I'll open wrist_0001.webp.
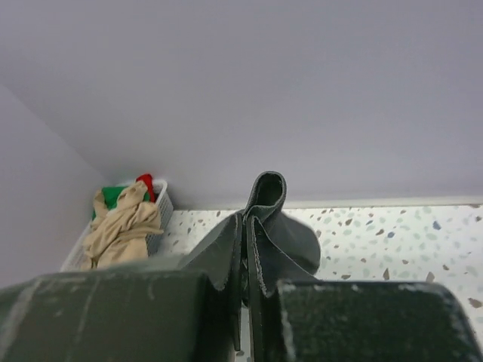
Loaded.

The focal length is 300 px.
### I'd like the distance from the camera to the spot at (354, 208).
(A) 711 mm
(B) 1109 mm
A

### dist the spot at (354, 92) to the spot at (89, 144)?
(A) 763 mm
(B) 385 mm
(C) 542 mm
A

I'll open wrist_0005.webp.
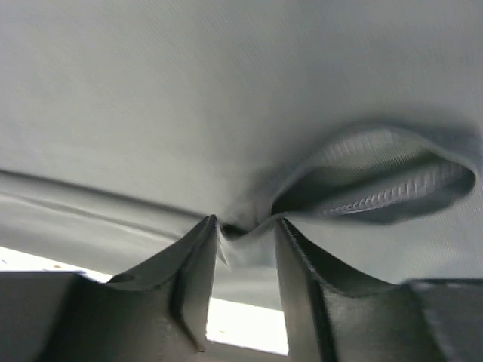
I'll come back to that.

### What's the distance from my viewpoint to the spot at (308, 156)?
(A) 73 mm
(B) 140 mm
B

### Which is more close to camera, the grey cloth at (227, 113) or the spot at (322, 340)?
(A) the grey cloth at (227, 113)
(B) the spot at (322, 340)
B

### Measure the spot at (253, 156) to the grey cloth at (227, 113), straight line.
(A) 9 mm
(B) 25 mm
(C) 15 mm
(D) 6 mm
B

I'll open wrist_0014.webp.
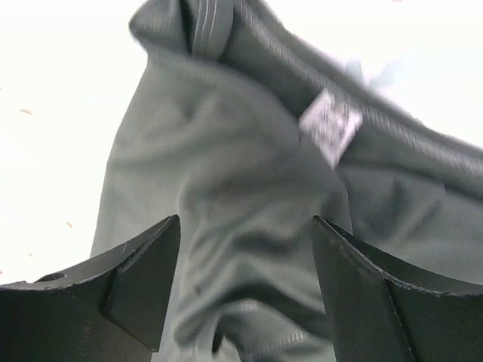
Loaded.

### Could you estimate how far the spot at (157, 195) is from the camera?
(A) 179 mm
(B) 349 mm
A

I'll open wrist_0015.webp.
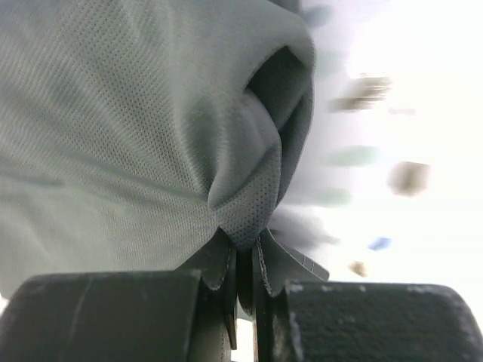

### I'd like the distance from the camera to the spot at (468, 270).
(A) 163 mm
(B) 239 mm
A

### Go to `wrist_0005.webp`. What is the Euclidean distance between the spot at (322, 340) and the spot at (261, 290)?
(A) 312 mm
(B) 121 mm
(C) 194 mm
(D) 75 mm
C

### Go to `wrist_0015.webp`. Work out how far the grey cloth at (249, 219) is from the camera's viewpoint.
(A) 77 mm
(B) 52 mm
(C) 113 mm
C

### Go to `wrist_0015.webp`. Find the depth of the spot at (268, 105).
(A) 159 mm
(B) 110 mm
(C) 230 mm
B

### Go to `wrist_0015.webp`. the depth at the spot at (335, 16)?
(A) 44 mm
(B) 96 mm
B

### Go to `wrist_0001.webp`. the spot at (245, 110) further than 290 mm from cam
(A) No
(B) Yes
B

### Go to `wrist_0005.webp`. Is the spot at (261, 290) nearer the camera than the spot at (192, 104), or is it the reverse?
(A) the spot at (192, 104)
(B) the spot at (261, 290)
A

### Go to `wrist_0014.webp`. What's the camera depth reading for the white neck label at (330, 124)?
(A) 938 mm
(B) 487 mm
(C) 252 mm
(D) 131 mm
D

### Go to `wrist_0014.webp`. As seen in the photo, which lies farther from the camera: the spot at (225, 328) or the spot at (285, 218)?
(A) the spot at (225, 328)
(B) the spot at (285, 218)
A

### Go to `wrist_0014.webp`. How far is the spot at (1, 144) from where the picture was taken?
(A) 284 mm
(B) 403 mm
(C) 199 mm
C

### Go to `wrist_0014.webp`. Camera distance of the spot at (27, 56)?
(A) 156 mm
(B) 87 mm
A

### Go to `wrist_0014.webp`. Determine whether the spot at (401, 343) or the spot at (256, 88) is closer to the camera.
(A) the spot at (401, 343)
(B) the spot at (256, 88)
A

